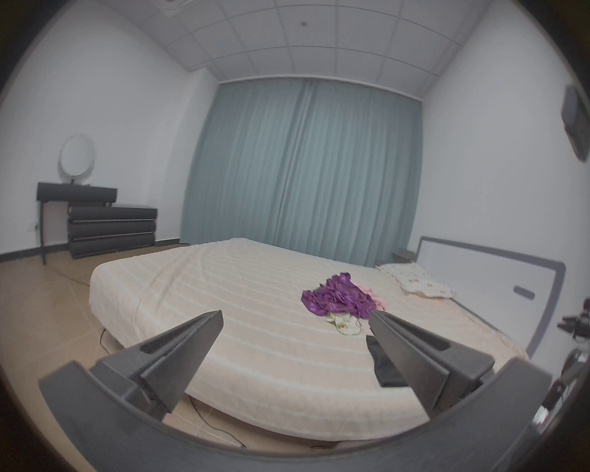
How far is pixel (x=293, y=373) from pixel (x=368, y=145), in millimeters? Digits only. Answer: 2277
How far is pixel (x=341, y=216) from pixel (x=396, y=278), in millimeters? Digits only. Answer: 974
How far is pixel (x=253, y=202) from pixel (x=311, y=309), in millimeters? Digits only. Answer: 1731
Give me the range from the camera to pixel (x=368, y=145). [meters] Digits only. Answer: 1.753
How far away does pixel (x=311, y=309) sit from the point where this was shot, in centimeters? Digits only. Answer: 61.2
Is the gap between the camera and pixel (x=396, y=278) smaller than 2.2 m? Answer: Yes.
